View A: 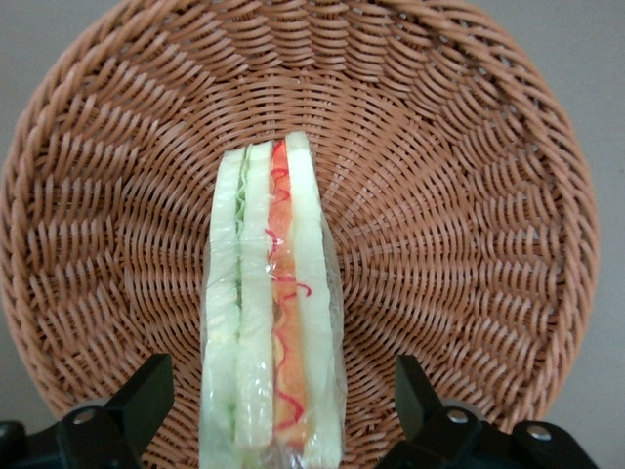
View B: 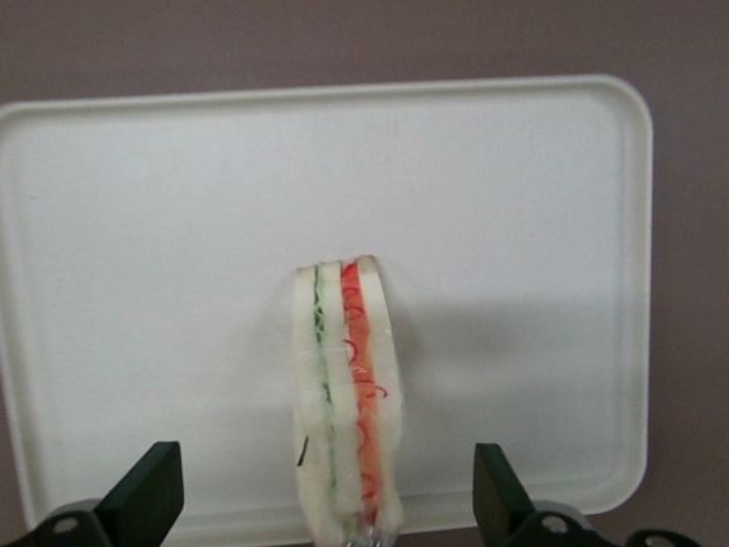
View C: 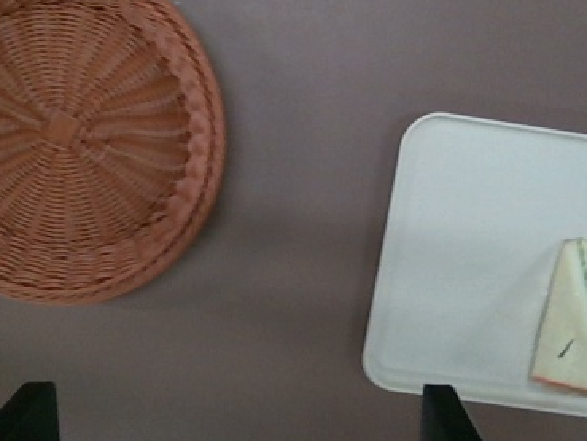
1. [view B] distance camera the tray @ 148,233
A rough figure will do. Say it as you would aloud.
twenty-eight centimetres
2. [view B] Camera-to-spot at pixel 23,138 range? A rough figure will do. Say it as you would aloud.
twenty-seven centimetres
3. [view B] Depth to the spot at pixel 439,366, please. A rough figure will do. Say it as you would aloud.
thirty centimetres
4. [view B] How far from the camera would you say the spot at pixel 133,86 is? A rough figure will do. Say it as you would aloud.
twenty-eight centimetres
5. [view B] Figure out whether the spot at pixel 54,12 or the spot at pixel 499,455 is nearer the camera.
the spot at pixel 499,455
